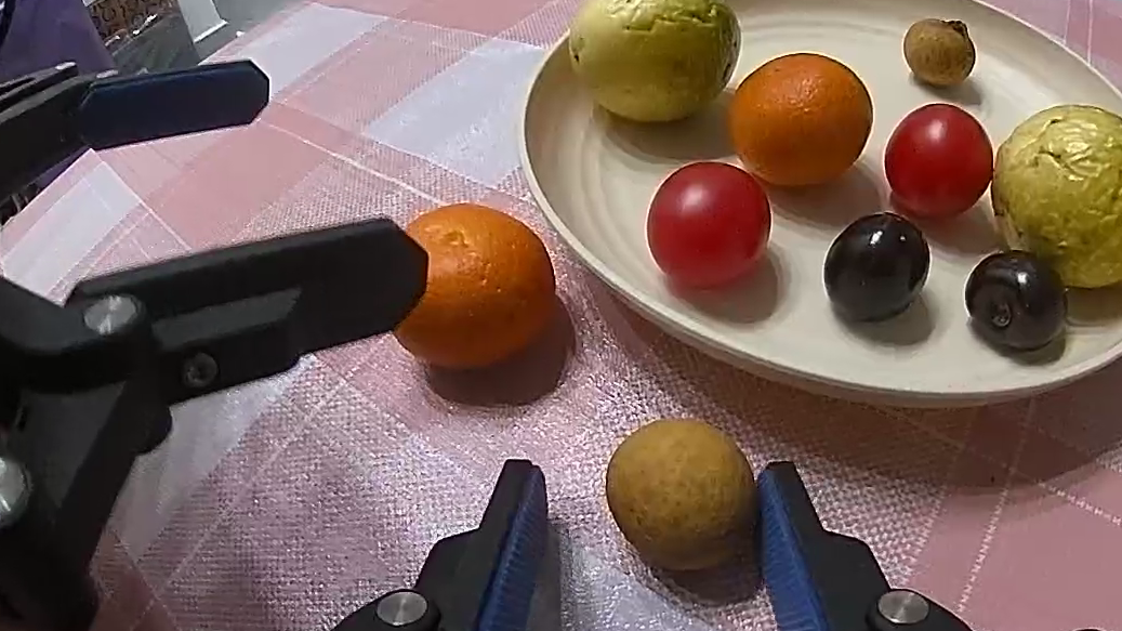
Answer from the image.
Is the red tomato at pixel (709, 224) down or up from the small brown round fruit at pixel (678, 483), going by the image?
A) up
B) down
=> A
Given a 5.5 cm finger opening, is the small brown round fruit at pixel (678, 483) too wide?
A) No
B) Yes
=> A
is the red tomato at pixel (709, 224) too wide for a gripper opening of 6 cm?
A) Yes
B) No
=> B
